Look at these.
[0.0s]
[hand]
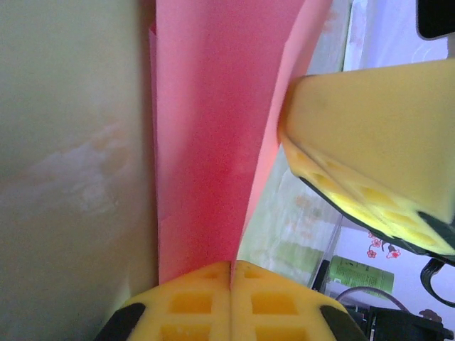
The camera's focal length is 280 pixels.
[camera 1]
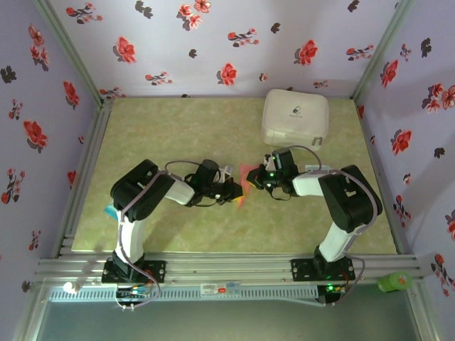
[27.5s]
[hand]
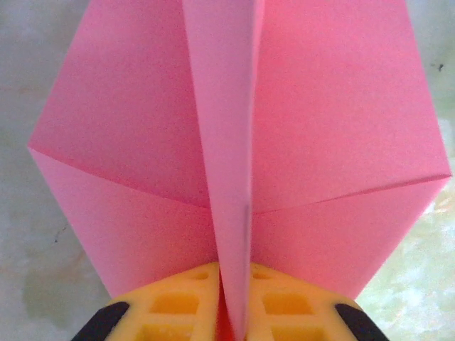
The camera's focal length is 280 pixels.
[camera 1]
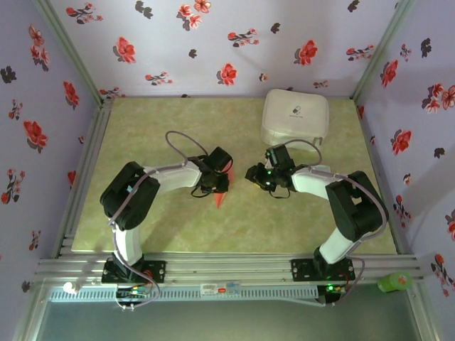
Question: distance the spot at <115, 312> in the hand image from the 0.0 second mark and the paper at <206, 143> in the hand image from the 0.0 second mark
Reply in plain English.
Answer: Straight-line distance, the spot at <115, 312> in the hand image from the 0.0 second mark to the paper at <206, 143> in the hand image from the 0.0 second mark: 4.3 cm.

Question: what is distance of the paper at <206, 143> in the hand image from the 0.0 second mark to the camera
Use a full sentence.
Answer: The range from the camera to the paper at <206, 143> in the hand image from the 0.0 second mark is 6.7 cm.

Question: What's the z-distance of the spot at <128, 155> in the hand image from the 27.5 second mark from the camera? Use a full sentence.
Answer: The range from the camera to the spot at <128, 155> in the hand image from the 27.5 second mark is 8.0 cm.

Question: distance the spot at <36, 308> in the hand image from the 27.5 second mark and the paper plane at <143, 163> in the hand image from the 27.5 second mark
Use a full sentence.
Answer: The spot at <36, 308> in the hand image from the 27.5 second mark and the paper plane at <143, 163> in the hand image from the 27.5 second mark sit about 5.5 cm from each other.

